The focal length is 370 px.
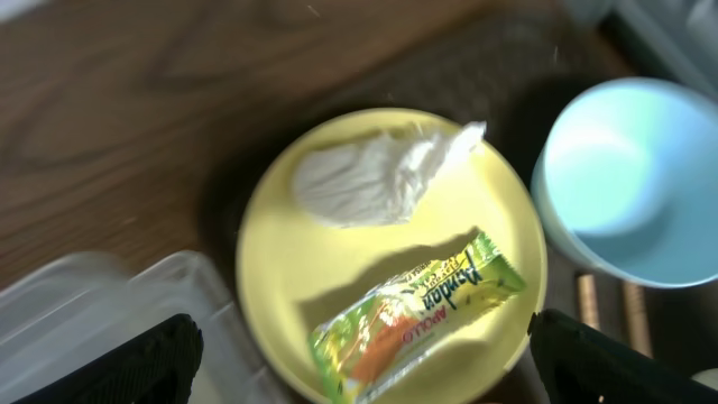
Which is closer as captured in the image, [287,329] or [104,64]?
[287,329]

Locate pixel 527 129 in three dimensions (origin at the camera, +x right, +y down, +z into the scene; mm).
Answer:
(118, -52, 258)

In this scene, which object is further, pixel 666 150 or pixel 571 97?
pixel 571 97

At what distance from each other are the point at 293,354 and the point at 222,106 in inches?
6.78

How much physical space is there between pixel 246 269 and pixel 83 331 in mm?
116

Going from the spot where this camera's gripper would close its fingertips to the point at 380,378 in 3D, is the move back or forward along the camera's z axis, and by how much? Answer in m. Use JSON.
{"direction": "forward", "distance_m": 0.113}

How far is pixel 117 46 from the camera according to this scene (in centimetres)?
26.2

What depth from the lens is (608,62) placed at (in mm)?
269

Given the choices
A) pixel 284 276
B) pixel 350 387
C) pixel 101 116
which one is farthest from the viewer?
pixel 101 116

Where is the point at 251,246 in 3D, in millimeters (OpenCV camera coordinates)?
(-66, 26, 219)

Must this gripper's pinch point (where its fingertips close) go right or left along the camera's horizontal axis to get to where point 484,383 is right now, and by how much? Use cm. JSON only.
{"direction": "right", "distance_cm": 7.2}

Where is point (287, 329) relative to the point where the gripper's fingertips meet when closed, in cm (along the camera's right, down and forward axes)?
(-4.4, 4.2, 12.3)

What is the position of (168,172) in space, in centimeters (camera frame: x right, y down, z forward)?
(-13.1, -2.1, 24.6)

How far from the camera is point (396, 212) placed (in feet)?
0.715

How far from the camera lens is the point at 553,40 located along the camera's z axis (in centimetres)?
27.0

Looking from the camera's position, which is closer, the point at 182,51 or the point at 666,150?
the point at 666,150

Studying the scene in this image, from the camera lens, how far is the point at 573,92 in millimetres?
264

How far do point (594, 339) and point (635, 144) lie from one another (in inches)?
8.99

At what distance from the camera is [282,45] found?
265mm

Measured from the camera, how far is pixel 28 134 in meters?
0.249

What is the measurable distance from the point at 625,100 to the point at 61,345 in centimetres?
38.1

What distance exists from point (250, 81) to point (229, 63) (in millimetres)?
21

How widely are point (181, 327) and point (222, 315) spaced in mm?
155

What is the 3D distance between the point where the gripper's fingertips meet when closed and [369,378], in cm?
13.0

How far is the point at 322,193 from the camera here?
0.219 m

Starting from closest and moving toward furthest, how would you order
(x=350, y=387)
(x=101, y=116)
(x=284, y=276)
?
(x=350, y=387), (x=284, y=276), (x=101, y=116)

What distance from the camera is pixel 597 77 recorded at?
266 millimetres
